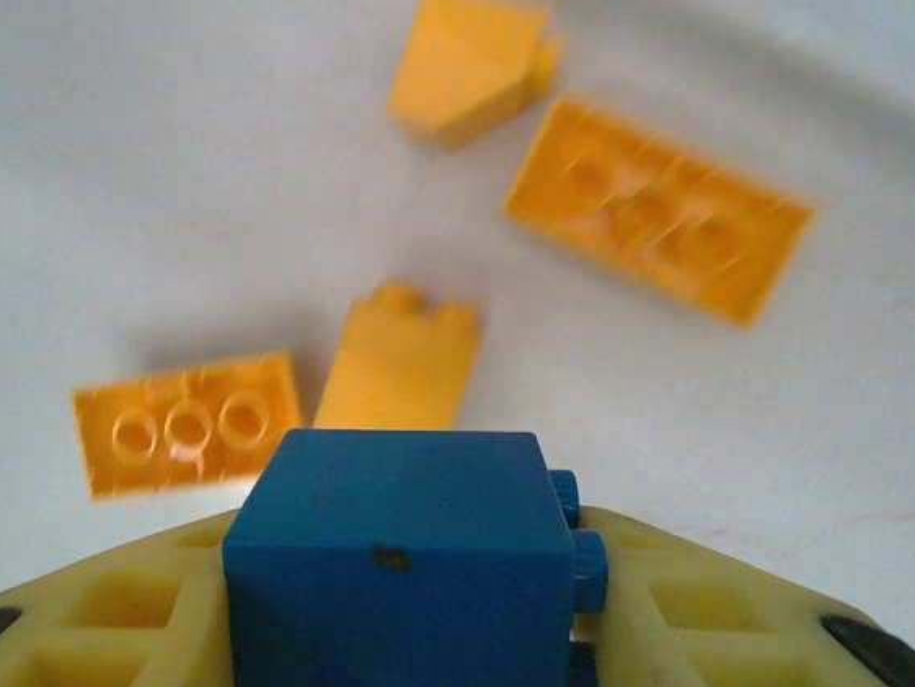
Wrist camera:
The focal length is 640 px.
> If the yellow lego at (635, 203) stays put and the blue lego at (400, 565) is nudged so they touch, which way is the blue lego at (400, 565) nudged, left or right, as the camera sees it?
right
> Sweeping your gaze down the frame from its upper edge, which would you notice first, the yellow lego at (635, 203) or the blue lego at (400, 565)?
the yellow lego
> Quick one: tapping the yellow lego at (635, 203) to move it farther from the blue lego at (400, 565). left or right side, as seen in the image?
left
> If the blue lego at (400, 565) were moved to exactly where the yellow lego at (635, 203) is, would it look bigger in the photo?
no
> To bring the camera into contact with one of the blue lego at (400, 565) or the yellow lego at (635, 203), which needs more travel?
the yellow lego
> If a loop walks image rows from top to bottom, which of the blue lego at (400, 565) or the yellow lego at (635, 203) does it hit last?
the blue lego
